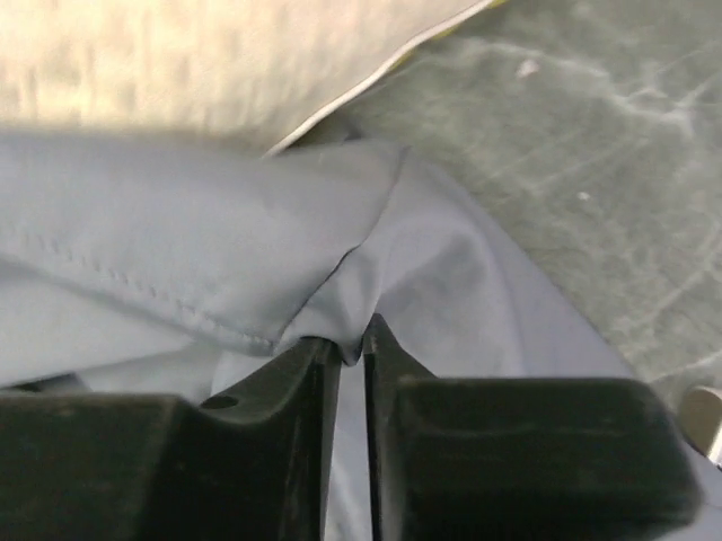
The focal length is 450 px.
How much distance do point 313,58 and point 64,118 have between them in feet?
0.233

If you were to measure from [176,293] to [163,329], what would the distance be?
0.076 ft

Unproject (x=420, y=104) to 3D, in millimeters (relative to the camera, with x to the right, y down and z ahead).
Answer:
(24, -78, 211)

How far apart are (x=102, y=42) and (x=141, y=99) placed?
16 millimetres

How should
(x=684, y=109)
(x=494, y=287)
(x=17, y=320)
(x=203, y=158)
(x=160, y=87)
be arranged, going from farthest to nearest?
(x=684, y=109) → (x=494, y=287) → (x=17, y=320) → (x=203, y=158) → (x=160, y=87)

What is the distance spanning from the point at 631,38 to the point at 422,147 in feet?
0.429

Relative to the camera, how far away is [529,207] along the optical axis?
23.9cm

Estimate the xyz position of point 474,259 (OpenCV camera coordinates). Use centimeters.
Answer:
(4.9, -0.3, 20.6)

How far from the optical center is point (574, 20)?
8.77 inches

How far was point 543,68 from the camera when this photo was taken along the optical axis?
224 mm

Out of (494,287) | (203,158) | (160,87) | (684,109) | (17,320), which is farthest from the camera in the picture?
(684,109)

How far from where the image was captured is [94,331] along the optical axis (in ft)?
0.569

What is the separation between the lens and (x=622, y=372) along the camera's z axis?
26.9 cm

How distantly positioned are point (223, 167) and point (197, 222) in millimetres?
21

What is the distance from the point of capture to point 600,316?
0.268 m

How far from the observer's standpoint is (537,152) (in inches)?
9.17

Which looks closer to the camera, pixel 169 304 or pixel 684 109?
pixel 169 304

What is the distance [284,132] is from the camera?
15.3cm

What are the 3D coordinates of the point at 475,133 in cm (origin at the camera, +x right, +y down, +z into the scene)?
(5.3, -6.7, 22.1)

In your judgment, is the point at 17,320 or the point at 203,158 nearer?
the point at 203,158

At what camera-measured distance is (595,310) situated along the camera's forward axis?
0.266 metres

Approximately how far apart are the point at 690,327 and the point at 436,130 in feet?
0.730

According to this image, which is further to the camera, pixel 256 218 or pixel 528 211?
pixel 528 211
